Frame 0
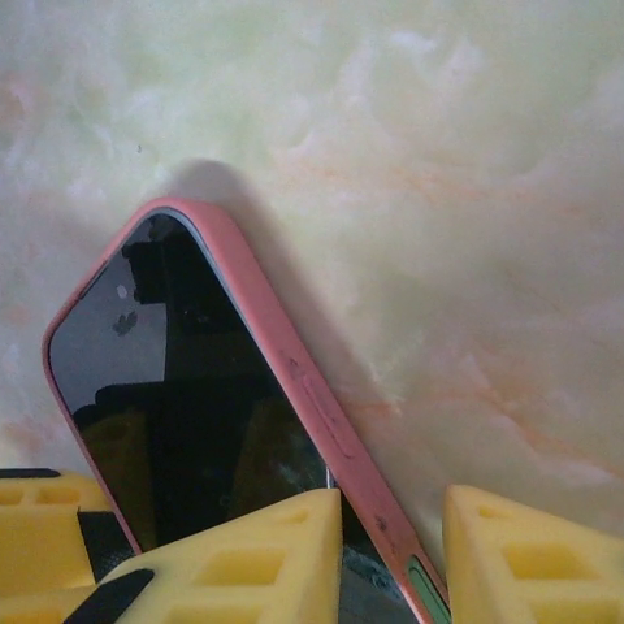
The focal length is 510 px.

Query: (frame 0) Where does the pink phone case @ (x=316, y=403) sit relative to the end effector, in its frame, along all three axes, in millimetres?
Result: That's 15 mm left, 15 mm up and 13 mm forward.
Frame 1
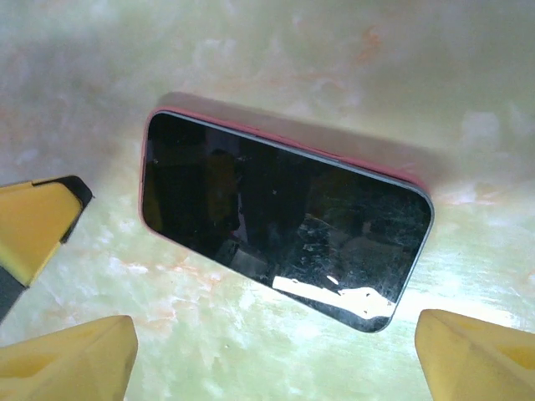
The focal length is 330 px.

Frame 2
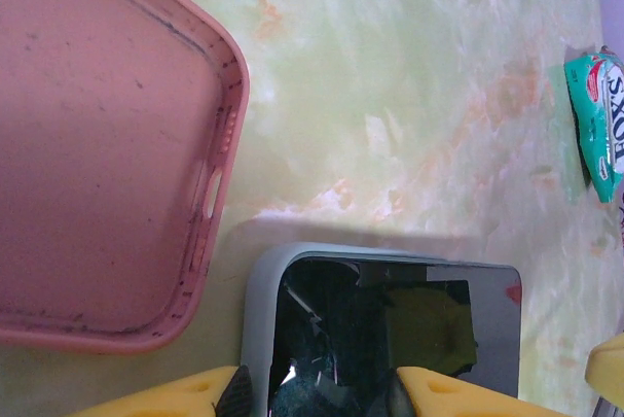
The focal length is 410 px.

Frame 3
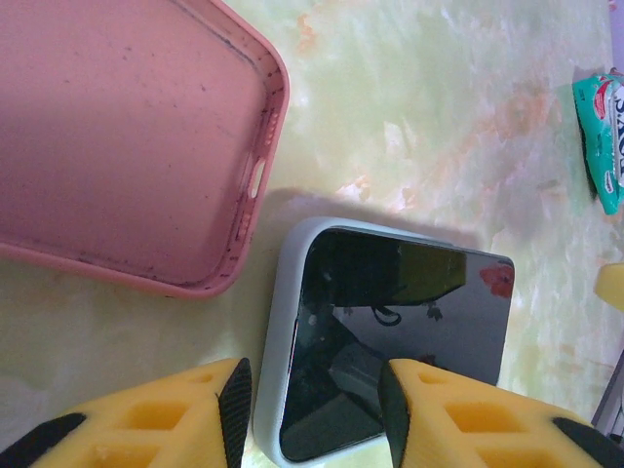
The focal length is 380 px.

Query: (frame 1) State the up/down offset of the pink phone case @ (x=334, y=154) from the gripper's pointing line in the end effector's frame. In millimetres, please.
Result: Around 28 mm up, I think.
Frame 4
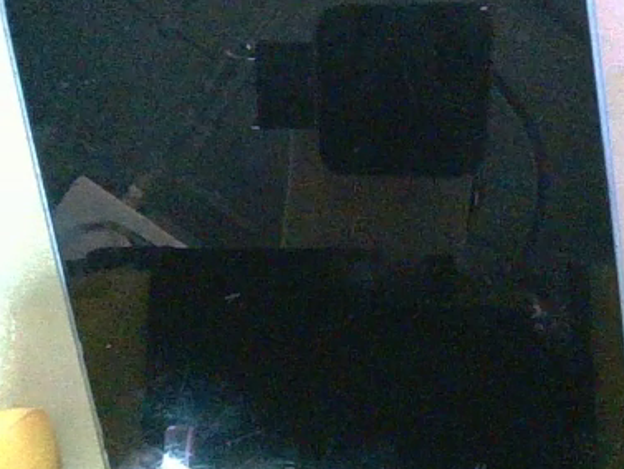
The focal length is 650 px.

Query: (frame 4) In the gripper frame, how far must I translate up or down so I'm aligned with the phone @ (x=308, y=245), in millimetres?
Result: Just 26 mm up.
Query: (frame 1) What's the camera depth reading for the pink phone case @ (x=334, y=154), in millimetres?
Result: That's 153 mm.
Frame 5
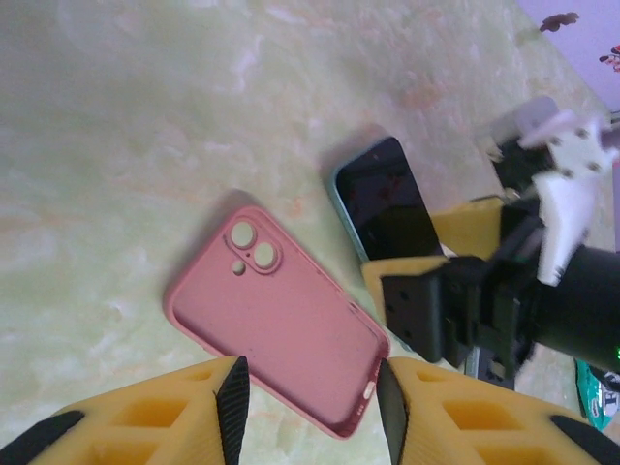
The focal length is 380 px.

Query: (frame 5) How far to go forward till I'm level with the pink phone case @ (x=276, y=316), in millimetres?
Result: 98 mm.
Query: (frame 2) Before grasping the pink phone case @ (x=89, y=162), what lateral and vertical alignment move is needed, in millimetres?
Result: Roughly 45 mm left and 46 mm up.
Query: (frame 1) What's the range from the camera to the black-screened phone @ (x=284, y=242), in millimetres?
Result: Its depth is about 160 mm.
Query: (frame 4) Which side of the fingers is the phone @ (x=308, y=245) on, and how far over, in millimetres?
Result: Looks like 7 mm left.
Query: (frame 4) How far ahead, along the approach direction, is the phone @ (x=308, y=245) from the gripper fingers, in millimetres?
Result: About 8 mm.
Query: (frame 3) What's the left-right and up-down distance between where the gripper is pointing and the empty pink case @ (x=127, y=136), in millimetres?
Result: You'd go 44 mm left and 49 mm up.
